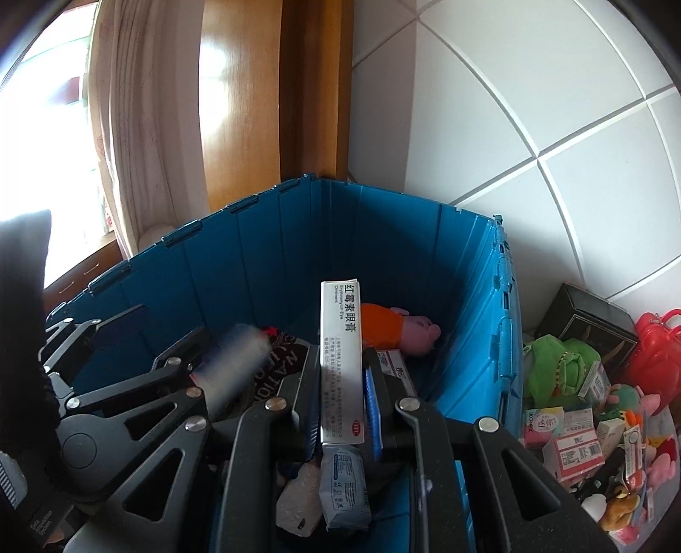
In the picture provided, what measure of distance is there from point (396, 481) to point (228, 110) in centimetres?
81.2

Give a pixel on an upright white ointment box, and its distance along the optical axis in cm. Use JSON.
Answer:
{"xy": [341, 362], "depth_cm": 10.2}

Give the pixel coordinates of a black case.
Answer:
(592,323)

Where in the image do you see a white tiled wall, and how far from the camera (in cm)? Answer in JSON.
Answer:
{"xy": [511, 106], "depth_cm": 36.1}

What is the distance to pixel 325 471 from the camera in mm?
233

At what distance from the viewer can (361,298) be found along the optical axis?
63.9 cm

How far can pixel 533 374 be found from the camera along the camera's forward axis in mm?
383

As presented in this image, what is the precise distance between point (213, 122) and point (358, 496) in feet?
2.74

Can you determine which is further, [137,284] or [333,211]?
[333,211]

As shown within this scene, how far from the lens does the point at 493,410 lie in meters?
0.12

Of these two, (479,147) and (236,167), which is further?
(236,167)

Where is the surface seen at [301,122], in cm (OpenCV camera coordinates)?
(-8.8, -37.6, 50.3)

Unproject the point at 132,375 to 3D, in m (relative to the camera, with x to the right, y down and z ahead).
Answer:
(-0.275, 0.116, 0.250)

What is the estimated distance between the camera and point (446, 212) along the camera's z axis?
45.0 centimetres

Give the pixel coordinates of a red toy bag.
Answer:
(658,353)

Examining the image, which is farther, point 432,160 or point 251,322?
point 432,160

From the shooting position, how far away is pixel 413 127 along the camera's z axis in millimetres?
498

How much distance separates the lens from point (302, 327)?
0.58 metres

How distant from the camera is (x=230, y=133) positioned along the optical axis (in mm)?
546

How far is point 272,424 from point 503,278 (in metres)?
0.26

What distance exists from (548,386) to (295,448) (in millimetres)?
541

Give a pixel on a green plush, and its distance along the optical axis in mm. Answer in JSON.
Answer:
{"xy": [558, 362], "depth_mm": 368}
